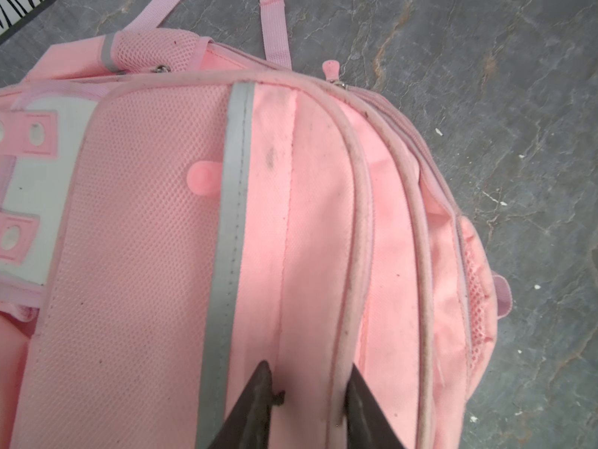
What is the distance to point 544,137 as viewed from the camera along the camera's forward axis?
24.0 centimetres

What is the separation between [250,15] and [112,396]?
1.077ft

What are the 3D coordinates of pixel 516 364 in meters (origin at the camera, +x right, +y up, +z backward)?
(0.198, -0.119, -0.220)

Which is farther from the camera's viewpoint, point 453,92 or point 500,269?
point 453,92

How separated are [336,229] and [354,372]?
0.149 ft

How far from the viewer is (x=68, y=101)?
6.04 inches

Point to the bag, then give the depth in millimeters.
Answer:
[145, 232], 111 millimeters

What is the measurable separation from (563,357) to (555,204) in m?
0.131

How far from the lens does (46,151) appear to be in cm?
15.4

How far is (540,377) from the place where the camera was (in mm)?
218

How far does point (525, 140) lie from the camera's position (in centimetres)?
24.1

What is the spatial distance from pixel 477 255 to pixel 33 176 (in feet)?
0.932

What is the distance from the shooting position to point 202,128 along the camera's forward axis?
4.29 inches

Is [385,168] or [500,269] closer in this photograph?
[385,168]

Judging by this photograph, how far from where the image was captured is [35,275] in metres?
0.140

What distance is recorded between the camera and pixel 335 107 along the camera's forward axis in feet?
0.327

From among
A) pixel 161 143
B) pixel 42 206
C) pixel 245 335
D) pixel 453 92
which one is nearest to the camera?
pixel 245 335

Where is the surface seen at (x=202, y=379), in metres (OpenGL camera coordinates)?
(-0.035, -0.053, -0.092)
